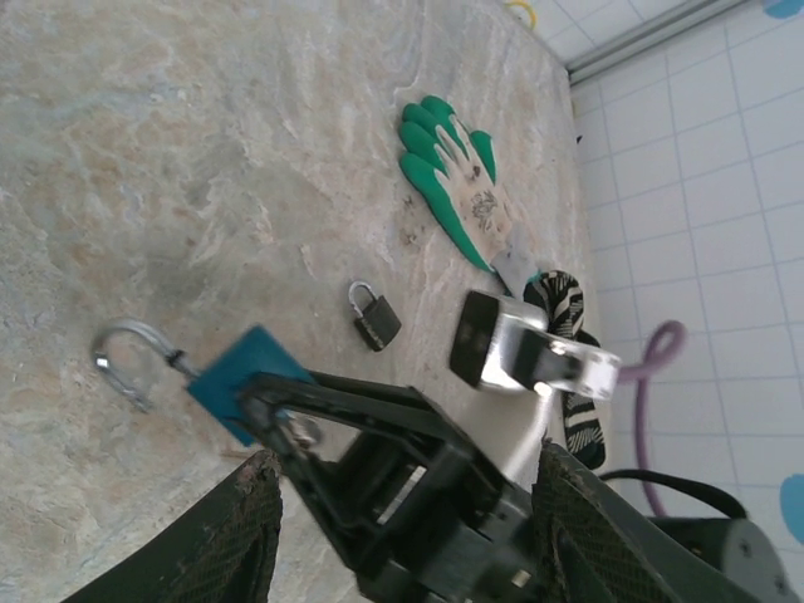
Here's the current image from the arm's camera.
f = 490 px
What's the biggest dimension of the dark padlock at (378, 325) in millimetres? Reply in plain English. The longest measurement of the dark padlock at (378, 325) is around 51 millimetres.
